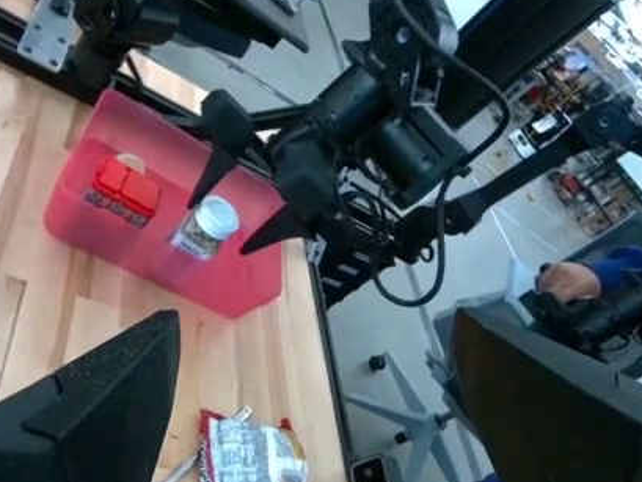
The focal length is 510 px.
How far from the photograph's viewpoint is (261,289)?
54.0 cm

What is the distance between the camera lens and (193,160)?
0.623m

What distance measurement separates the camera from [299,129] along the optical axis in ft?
1.479

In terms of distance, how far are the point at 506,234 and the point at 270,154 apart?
15.095 feet

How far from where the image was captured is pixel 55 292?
1.435 feet

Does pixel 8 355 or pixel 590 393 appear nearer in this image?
pixel 590 393

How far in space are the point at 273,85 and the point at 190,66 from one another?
0.681 m

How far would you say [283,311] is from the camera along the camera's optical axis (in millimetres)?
644

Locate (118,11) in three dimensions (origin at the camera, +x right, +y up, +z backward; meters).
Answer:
(-0.217, 0.245, -0.523)

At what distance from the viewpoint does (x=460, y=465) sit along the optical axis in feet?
6.892

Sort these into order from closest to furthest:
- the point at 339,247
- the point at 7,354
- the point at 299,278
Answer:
1. the point at 7,354
2. the point at 299,278
3. the point at 339,247

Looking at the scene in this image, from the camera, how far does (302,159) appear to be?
0.430 m

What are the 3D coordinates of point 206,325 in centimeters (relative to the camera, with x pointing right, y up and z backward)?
(-12.5, -9.2, -54.2)

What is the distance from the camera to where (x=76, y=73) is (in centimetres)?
59.0

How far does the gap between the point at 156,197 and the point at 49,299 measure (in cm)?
13.4

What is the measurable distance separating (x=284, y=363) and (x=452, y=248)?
3228 millimetres

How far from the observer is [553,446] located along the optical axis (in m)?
0.079

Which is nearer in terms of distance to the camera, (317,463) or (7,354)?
(7,354)

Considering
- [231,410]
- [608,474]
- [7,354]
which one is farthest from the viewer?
[231,410]

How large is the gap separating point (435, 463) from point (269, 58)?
2.472 m

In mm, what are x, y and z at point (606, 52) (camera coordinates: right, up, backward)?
(2696, 1792, -5064)

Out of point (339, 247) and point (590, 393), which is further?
point (339, 247)

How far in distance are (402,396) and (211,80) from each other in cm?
175.0
